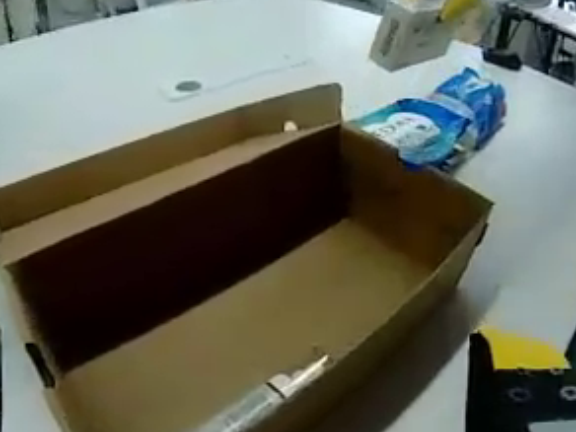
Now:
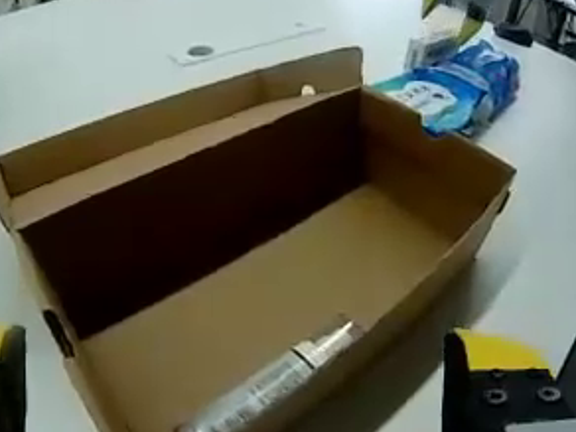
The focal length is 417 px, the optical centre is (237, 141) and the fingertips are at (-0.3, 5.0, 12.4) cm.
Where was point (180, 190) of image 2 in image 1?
[164, 226]
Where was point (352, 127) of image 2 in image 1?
[332, 162]
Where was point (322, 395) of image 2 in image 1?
[297, 424]
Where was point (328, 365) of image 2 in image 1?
[300, 397]
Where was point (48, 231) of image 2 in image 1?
[34, 267]
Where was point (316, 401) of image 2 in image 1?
[291, 430]
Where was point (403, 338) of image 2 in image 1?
[376, 370]
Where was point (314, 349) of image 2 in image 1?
[289, 382]
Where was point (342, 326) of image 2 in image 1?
[317, 360]
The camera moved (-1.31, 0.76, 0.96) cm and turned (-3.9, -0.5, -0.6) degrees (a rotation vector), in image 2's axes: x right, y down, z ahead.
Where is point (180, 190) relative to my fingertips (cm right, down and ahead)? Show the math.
In image 1: (164, 226)
Lens distortion: too large to triangulate
Depth by eye ≈ 26.5 cm
Right of the camera = (x − centre x) × depth ÷ focal length = (180 − 237) × 26.5 ÷ 417 = -3.6 cm
Down from the camera = (y − centre y) × depth ÷ focal length = (190 − 141) × 26.5 ÷ 417 = 3.1 cm
Offset = (right, down, depth) − fingertips = (-3.6, 3.1, 26.5) − (-0.3, 5.0, 12.4) = (-3.3, -1.9, 14.1) cm
Is that point where the fingertips would close? no
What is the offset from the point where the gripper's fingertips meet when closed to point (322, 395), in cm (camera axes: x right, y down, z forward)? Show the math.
In image 1: (297, 424)
Lens distortion: too large to triangulate
Depth by eye ≈ 19.4 cm
Right of the camera ≈ 4.7 cm
Down from the camera ≈ 13.9 cm
Offset = (right, down, depth) − fingertips = (4.7, 13.9, 19.4) − (-0.3, 5.0, 12.4) = (5.0, 8.9, 7.0) cm
Is that point where the fingertips would close? no
